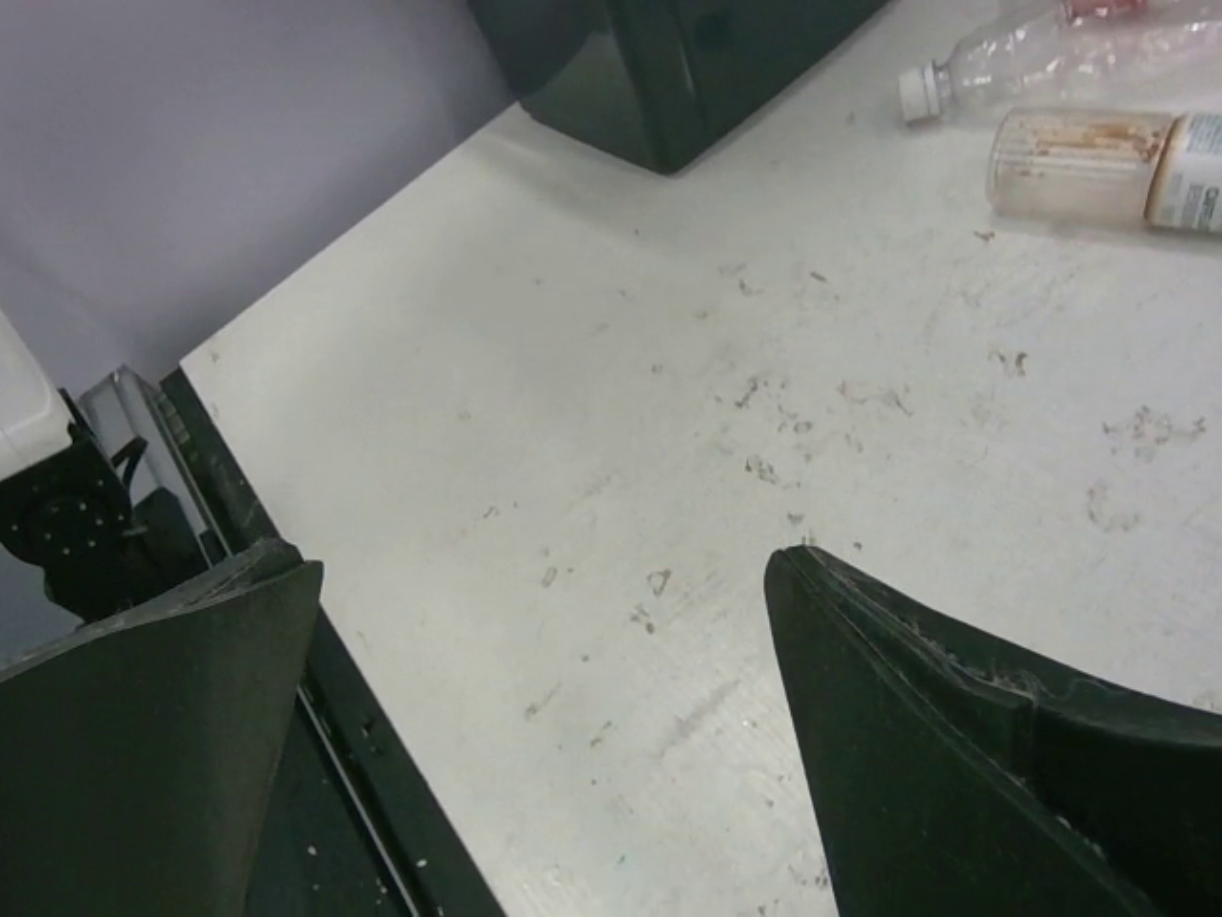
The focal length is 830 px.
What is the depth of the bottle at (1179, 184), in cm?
38.2
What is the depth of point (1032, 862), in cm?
7.0
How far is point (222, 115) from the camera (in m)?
0.66
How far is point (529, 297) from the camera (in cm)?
58.1
